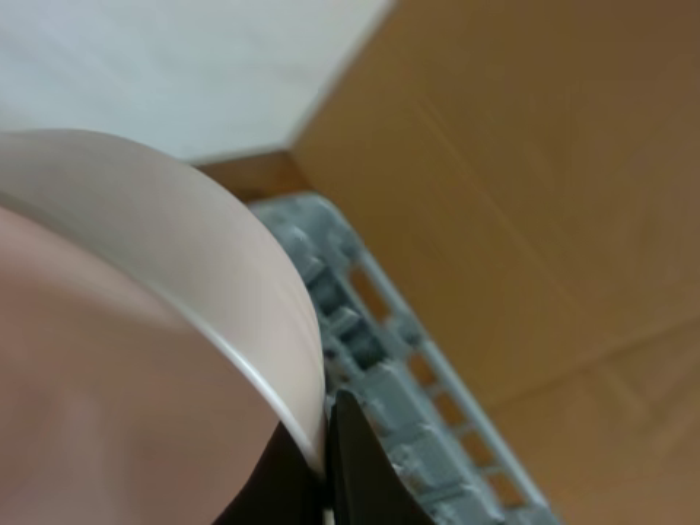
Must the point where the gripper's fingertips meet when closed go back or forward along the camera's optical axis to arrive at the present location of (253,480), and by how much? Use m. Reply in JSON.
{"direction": "back", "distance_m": 0.032}

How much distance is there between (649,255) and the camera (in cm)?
43.3

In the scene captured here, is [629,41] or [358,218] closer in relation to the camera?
[629,41]

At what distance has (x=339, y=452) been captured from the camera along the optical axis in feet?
0.236

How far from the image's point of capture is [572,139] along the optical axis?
1.429 ft

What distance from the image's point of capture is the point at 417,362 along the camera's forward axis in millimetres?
427

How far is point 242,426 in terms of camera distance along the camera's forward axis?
0.427 feet

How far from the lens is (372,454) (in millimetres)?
72

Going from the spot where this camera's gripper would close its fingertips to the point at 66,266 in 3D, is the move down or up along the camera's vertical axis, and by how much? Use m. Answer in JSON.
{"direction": "up", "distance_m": 0.033}

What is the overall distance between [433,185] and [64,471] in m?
0.448

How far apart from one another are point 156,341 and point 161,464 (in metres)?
0.035

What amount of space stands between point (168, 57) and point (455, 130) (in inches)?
11.07

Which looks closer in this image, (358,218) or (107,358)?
(107,358)

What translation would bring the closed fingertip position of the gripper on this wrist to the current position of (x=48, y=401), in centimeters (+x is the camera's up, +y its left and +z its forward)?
(-0.5, 7.6, 3.1)

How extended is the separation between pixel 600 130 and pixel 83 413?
0.442 metres

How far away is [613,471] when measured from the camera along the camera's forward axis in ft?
1.651

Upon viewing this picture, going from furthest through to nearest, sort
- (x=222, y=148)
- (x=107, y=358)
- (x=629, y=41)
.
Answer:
(x=222, y=148) > (x=629, y=41) > (x=107, y=358)

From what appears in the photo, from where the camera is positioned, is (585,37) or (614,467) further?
(614,467)

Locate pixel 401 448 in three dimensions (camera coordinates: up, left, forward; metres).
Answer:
(-0.166, -0.045, 0.427)

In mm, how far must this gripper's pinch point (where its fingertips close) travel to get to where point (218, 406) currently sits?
48

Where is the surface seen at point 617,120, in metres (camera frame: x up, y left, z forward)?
(0.120, -0.225, 0.414)

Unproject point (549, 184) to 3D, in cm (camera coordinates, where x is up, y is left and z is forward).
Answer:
(7.3, -18.5, 45.6)

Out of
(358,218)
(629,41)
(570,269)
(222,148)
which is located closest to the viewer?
(629,41)

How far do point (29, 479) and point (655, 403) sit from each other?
513 mm

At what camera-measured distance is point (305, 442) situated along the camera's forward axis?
0.071 m

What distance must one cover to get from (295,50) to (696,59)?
1.069 feet

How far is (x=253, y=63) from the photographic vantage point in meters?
0.419
